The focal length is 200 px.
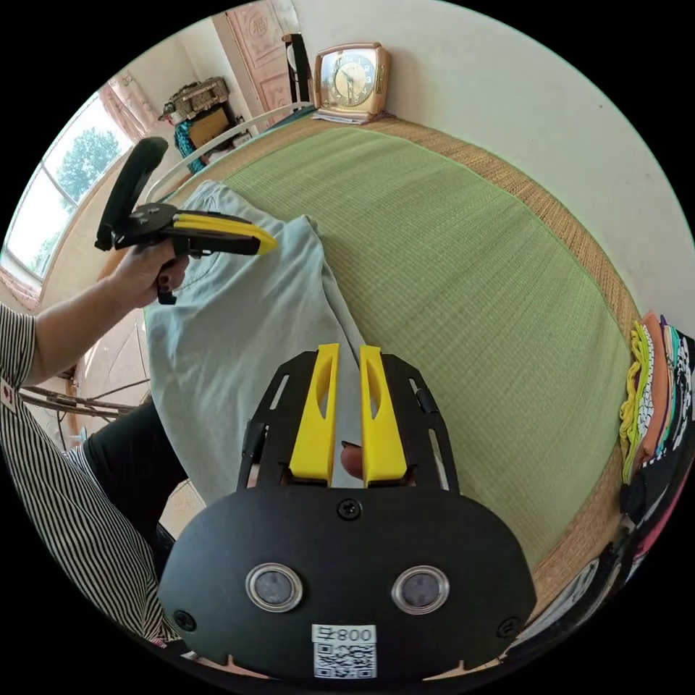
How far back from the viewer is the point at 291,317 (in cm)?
23.9

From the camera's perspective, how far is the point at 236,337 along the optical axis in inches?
9.47

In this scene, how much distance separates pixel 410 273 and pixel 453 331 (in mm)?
96

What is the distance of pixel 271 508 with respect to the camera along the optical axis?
43mm

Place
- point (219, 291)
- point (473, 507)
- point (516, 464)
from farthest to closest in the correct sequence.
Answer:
point (219, 291) > point (516, 464) > point (473, 507)

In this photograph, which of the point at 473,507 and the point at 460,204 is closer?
the point at 473,507

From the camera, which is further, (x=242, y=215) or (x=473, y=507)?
(x=242, y=215)

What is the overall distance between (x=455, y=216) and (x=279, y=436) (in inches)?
15.43

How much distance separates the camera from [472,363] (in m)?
0.218

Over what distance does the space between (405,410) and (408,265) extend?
23.5 cm

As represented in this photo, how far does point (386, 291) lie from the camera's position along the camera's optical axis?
250 mm

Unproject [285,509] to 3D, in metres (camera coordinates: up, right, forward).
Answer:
(-0.042, -0.017, 0.044)

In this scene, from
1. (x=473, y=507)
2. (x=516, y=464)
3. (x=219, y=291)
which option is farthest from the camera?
(x=219, y=291)

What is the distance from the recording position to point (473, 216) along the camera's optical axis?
10.54 inches

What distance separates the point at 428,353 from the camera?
8.91 inches

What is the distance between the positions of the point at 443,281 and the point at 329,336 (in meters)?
0.168

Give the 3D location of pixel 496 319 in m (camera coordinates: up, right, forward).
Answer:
(0.046, 0.196, 0.227)

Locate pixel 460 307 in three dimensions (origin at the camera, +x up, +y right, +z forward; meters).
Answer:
(0.060, 0.143, 0.236)

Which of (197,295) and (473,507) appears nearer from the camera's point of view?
(473,507)

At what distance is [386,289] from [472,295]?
0.388 feet

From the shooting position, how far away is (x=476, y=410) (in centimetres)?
20.5

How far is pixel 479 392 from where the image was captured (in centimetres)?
20.9

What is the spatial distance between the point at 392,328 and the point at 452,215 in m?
0.242
